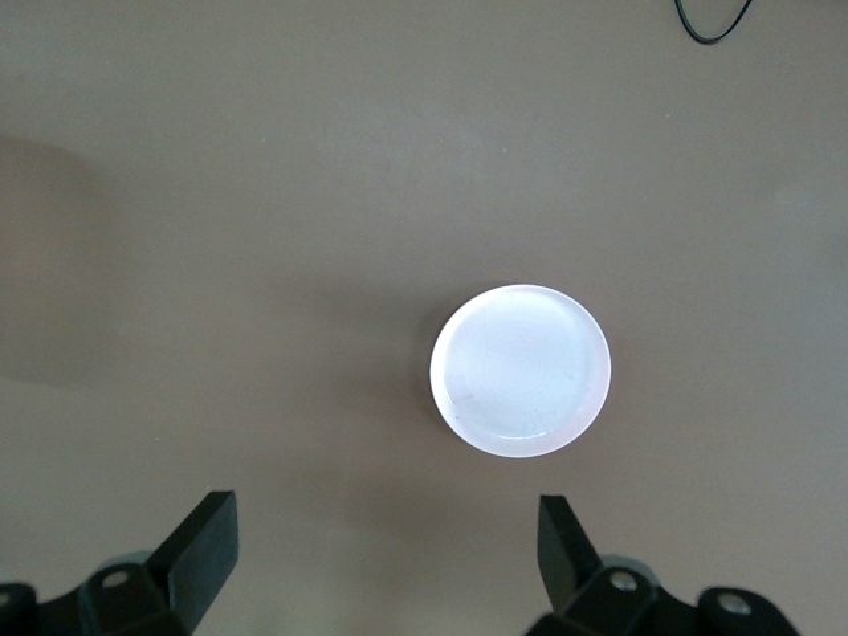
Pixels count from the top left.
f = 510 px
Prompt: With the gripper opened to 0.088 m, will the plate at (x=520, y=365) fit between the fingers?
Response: No.

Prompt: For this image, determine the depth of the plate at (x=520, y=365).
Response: Roughly 53.9 cm from the viewpoint.

